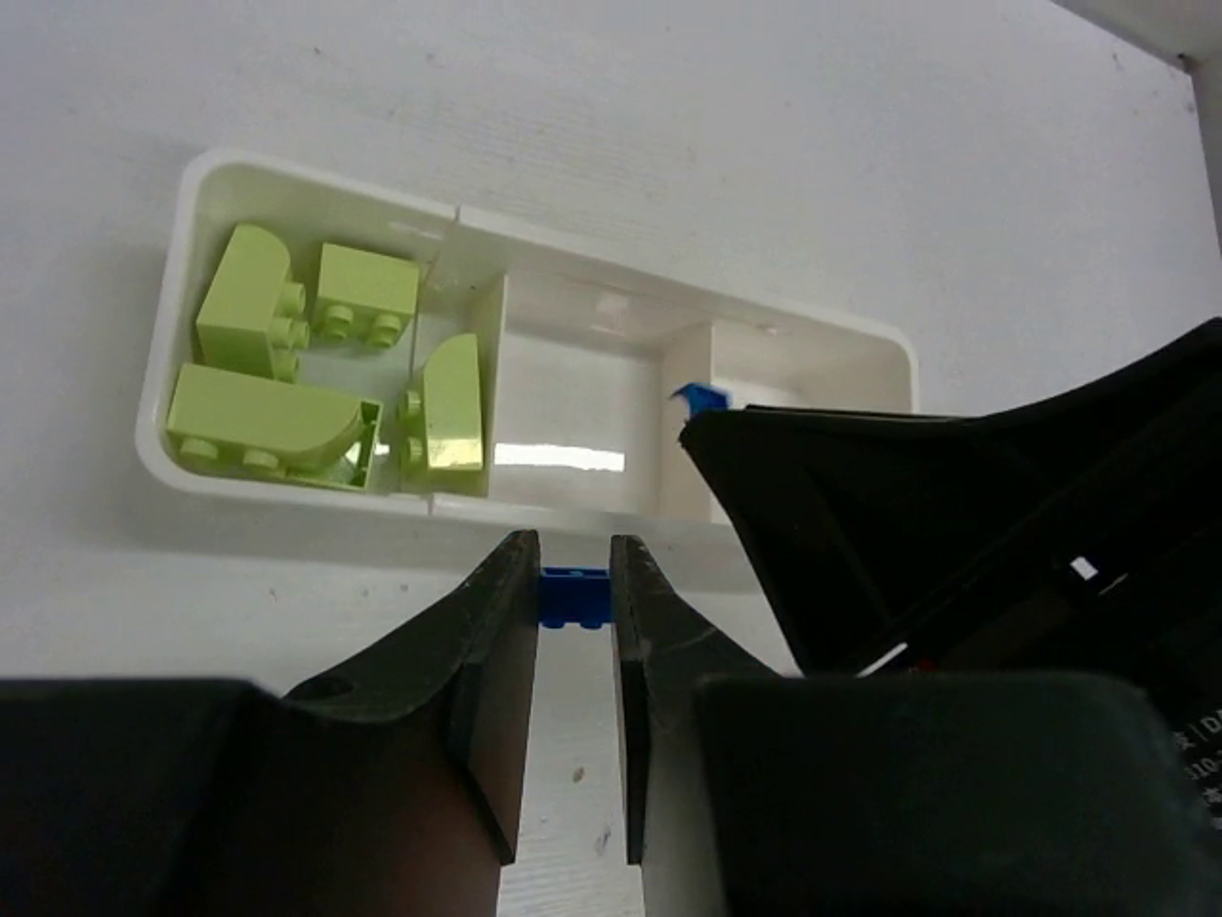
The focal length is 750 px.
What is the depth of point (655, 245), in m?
0.343
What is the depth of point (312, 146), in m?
0.280
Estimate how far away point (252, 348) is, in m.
0.216
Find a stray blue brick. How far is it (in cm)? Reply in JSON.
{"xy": [575, 593], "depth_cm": 14.2}
